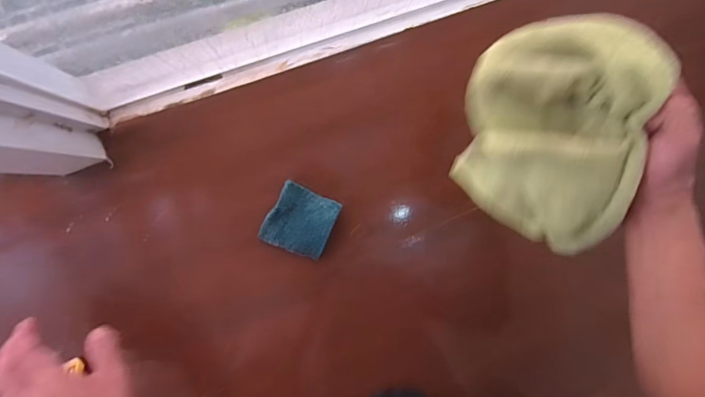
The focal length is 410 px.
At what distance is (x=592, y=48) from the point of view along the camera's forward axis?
0.951 feet

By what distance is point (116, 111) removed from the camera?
0.447m

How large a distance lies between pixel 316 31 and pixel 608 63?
0.302 meters

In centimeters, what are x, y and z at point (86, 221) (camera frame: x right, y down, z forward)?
(-29.1, 2.5, 46.9)

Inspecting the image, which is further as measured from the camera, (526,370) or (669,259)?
(526,370)

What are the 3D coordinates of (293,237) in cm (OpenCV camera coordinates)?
(-6.6, 4.4, 47.3)

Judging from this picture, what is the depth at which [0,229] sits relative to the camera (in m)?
0.457

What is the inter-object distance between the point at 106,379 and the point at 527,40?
1.477 ft

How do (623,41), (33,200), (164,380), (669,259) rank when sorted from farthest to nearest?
(164,380)
(33,200)
(669,259)
(623,41)

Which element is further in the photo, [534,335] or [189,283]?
[534,335]

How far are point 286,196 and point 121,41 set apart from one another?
2.755 feet

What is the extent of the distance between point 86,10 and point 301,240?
0.911 metres

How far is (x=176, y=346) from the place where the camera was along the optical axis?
0.542 m

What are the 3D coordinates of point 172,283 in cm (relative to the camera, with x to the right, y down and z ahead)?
(-22.7, 10.8, 53.9)

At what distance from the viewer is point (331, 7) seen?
0.462 m

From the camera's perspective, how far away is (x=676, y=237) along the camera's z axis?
31.0 cm

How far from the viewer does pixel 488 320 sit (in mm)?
676

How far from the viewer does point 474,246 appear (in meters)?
0.677

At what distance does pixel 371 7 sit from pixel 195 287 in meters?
0.419

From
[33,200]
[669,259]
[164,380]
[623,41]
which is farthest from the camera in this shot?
[164,380]

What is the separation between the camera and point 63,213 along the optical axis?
1.491ft

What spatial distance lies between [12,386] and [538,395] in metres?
0.626
